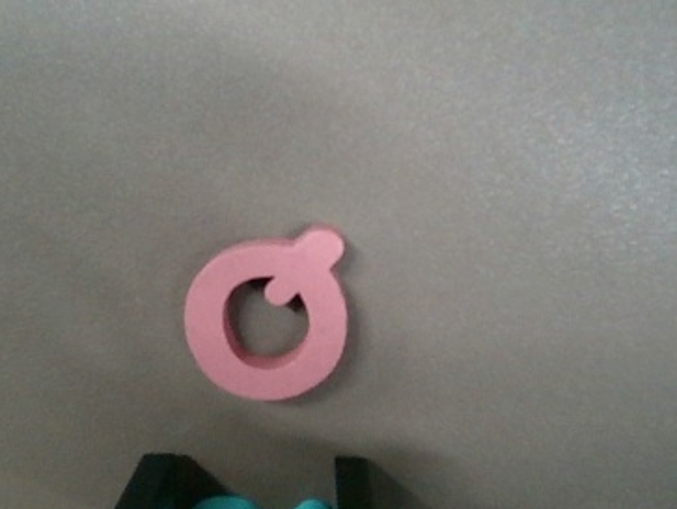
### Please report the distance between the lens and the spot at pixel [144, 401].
about 15.4 cm

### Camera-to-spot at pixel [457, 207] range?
about 14.6 cm

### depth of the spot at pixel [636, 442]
about 15.4 cm

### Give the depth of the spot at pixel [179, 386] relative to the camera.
about 15.3 cm

